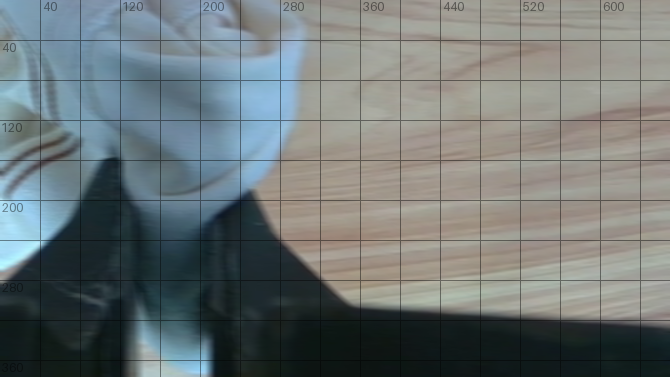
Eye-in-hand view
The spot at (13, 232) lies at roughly 15.9 centimetres from the camera.
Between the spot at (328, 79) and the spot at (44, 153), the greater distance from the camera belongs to the spot at (328, 79).
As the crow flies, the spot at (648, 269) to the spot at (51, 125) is 23.0 centimetres.
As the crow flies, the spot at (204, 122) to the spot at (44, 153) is 5.4 centimetres.
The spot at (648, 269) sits 29.8 centimetres from the camera.
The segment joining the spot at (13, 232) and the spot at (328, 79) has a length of 8.6 centimetres.
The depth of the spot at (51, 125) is 14.4 centimetres.
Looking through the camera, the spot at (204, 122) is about 10.8 centimetres away.
